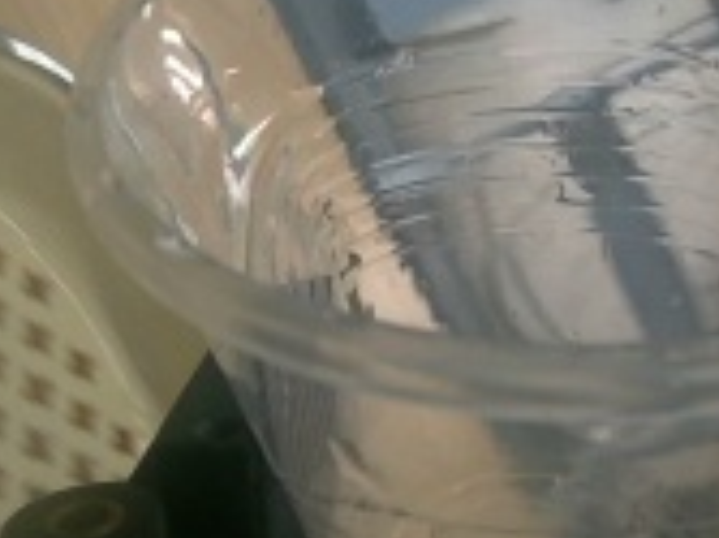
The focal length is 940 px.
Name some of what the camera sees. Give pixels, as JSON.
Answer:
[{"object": "thin cup", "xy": [587, 316]}]

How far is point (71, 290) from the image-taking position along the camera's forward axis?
0.209 metres

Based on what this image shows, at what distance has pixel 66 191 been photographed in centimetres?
20.6

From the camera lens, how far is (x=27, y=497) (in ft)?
0.601

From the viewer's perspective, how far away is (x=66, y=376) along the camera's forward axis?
20.0 cm

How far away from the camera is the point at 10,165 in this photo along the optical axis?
7.86 inches

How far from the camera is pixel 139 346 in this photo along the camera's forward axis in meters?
0.212

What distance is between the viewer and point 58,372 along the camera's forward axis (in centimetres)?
19.9

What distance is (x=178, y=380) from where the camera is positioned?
0.213 m
